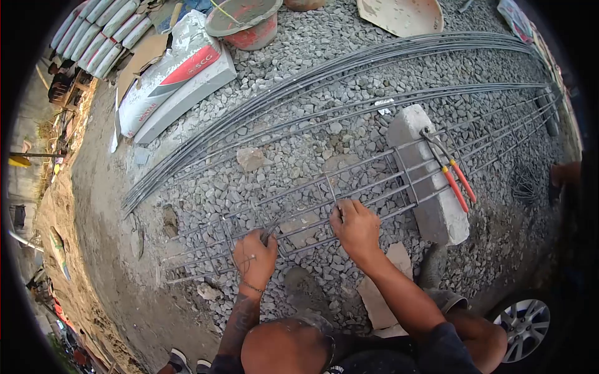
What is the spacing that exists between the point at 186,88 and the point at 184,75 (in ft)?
0.208

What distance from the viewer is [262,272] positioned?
313 millimetres

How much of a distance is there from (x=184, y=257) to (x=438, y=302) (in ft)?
2.865

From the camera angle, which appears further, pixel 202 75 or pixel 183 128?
pixel 183 128

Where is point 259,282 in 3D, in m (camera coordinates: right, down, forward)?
(-0.073, 0.157, 0.302)

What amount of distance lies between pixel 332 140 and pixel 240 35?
1.628ft

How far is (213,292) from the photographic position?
0.574 metres

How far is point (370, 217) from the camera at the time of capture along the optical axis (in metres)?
0.305

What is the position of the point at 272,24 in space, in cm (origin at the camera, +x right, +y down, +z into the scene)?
(-10.3, -59.8, 47.7)

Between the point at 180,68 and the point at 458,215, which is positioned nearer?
the point at 458,215

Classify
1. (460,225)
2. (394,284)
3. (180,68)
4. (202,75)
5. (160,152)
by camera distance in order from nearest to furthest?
(394,284) → (460,225) → (180,68) → (202,75) → (160,152)

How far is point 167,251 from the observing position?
64.3 centimetres

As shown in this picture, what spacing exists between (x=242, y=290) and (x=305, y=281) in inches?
9.86

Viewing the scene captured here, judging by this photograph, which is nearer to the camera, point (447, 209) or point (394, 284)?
point (394, 284)

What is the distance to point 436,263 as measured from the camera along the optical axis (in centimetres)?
46.7

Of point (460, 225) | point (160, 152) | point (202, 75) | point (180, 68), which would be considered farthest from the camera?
point (160, 152)

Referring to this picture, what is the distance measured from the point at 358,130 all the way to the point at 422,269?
509mm

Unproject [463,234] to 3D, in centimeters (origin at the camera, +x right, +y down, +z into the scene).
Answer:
(38.3, 9.9, 32.4)

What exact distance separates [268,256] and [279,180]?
0.302 metres

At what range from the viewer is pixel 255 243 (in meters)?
0.337

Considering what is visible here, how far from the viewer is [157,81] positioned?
18.01 inches

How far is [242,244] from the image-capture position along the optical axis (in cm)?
33.1

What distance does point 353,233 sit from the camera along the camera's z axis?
11.95 inches
